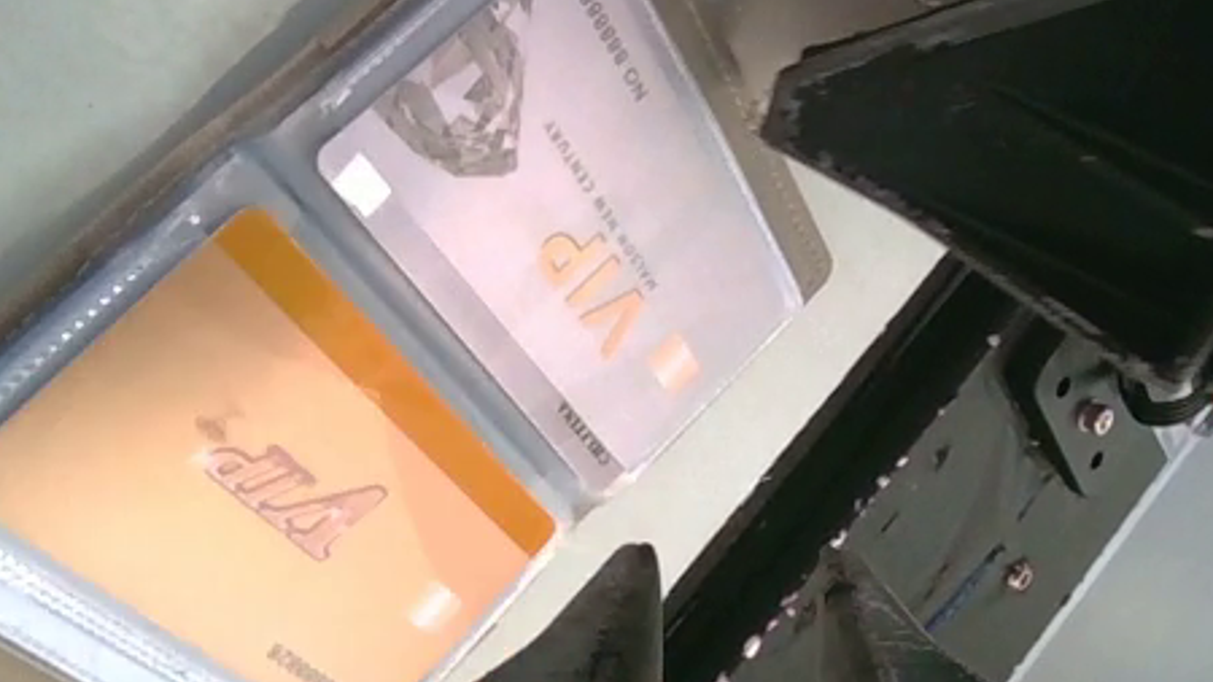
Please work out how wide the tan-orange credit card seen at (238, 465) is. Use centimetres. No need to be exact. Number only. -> 5
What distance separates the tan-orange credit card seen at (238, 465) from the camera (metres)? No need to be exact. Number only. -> 0.17
